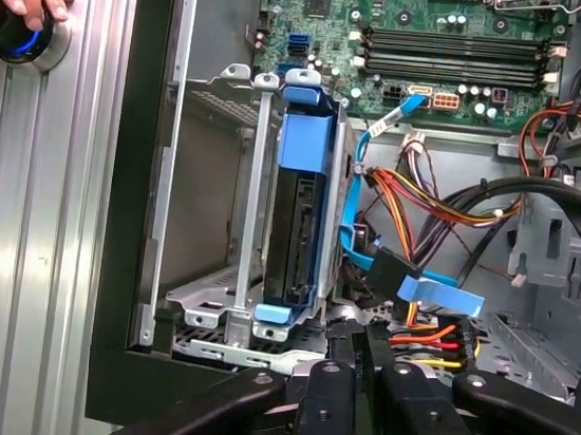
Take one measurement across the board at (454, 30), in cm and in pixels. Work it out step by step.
True size ≈ 24.1 cm
Endpoints: (258, 30), (567, 30)
Size in the image = 567 - 258 = 309 px
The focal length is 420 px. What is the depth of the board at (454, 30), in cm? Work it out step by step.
Distance from the camera = focal length · true size / size in the image = 420 · 24.1 / 309 = 32.8 cm
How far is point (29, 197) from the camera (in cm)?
39.5
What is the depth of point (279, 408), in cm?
10.5
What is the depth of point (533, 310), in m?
0.32
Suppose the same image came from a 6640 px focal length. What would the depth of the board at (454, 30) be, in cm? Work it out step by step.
Distance from the camera = focal length · true size / size in the image = 6640 · 24.1 / 309 = 517.9 cm
